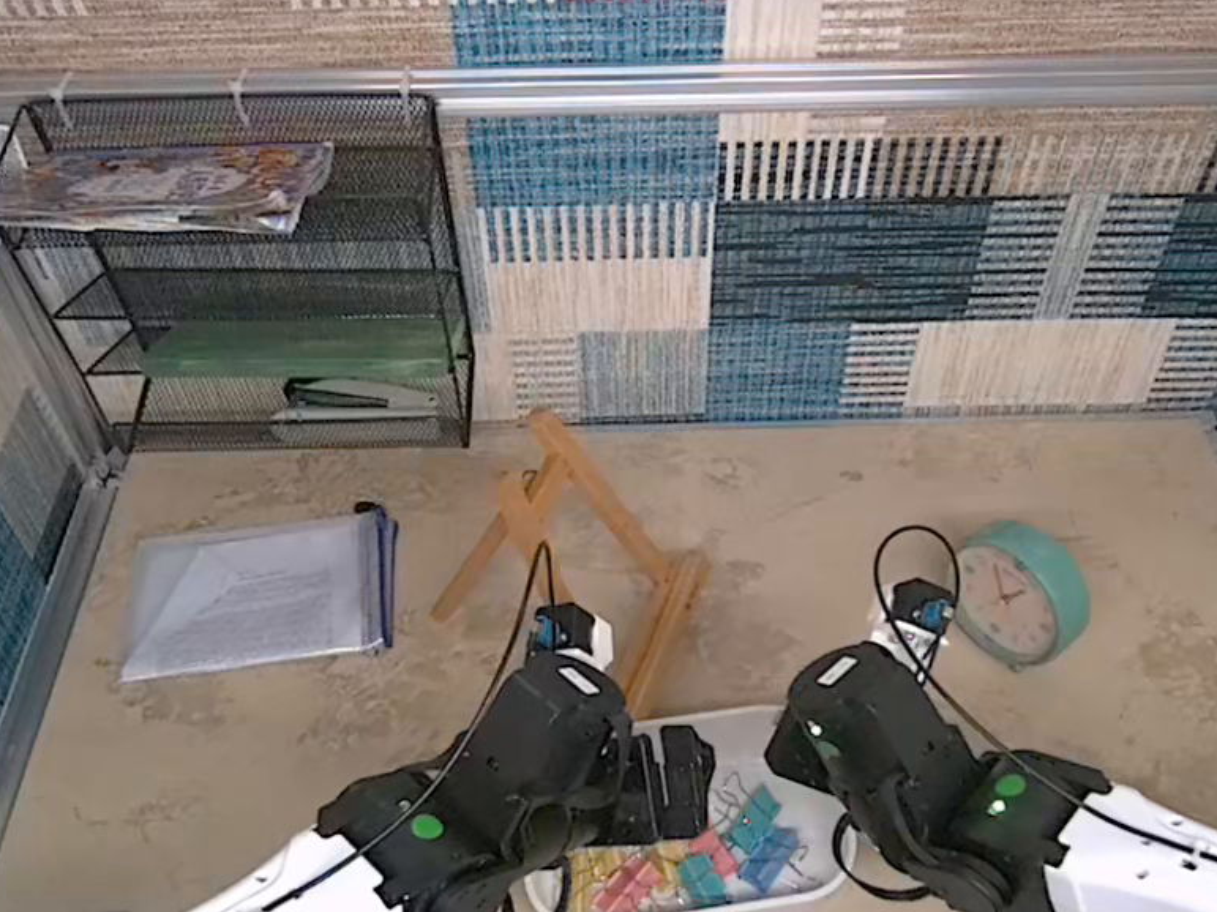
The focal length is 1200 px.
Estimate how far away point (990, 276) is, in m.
1.135
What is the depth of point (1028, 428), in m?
1.235
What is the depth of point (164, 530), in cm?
115.2
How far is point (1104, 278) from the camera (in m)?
1.139
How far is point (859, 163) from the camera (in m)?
1.044
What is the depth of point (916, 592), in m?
0.743
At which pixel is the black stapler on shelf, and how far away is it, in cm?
(311, 393), 112.9 cm
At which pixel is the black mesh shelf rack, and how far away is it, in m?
(185, 335), 1.116 m
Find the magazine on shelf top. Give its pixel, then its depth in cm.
(261, 188), 88.4 cm
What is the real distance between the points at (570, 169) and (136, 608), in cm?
55.7
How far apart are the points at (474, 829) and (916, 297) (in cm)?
75.3
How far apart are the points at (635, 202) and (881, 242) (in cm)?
23.2
